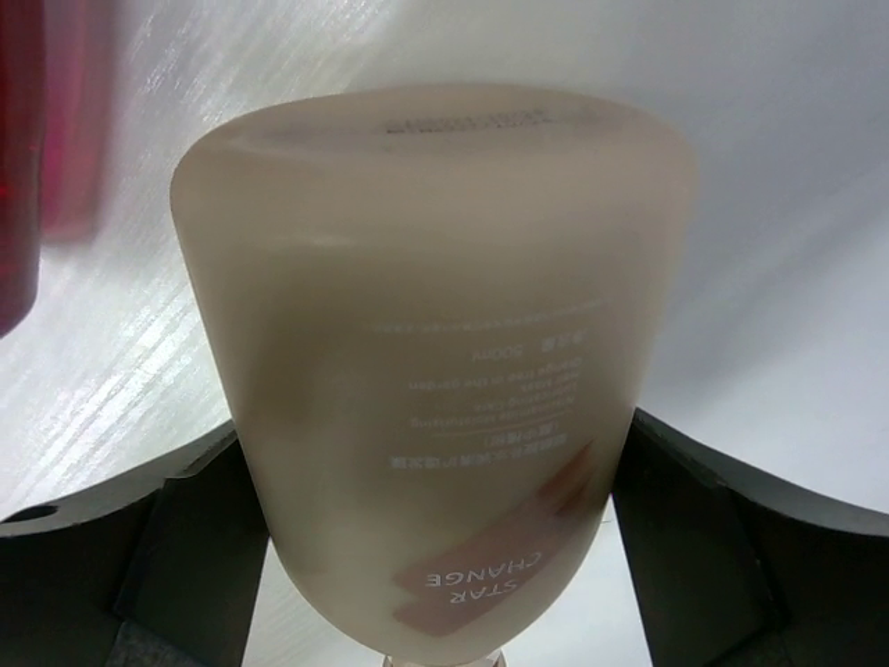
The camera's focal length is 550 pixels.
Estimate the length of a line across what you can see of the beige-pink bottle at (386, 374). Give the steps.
Physical size: about 11.9 cm
Edges: (326, 617), (459, 85)
Apparent size = sqrt((459 - 326)^2 + (617 - 85)^2) = 548 px
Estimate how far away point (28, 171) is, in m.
0.097
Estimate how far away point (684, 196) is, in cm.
12.1
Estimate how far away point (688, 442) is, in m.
0.108
